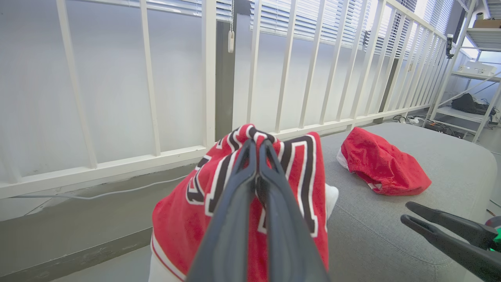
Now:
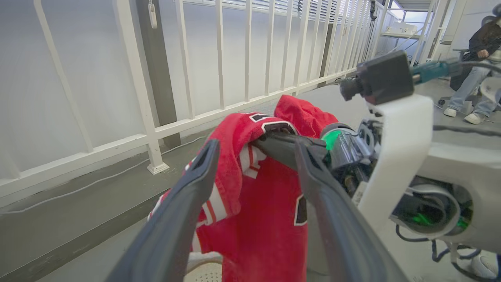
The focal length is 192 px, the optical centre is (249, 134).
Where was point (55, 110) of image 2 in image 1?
[134, 114]
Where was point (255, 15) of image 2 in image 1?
[322, 46]
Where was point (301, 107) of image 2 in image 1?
[377, 143]
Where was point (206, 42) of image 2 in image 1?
[270, 68]
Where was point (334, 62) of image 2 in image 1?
[395, 98]
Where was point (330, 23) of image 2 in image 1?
[396, 58]
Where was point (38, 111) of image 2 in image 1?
[121, 113]
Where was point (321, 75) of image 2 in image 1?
[380, 110]
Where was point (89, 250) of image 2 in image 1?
[136, 249]
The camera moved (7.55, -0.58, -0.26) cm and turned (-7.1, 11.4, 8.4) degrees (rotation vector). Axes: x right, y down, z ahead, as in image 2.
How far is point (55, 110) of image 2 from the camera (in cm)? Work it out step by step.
Same point in image 1: (134, 114)
Lens distortion: too large to triangulate
Depth by eye ≈ 69.9 cm
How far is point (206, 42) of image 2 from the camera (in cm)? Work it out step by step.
Same point in image 1: (270, 68)
Lens distortion: small
Without the rotation = (270, 68) rotated by (7.1, -11.4, -8.4) degrees = (220, 40)
Disparity in x = 220 - 206 = 14 px
Pixels from centre = 220 - 249 = -29 px
Depth = (focal length × move right - pixels from centre × move ahead) / disparity = (192 × 7.55 - (-29) × (-0.26)) / 14 = (1449.6 - 7.54) / 14 = 1442.06 / 14 = 103.0 cm
